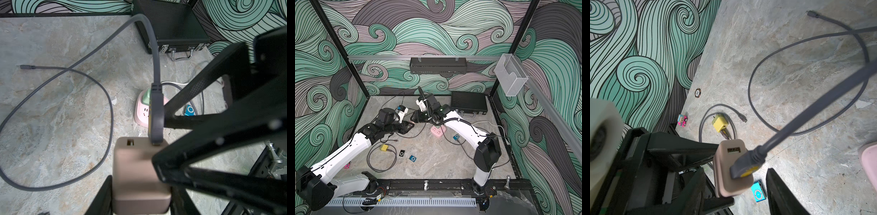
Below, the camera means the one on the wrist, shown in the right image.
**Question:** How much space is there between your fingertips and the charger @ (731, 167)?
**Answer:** 6 millimetres.

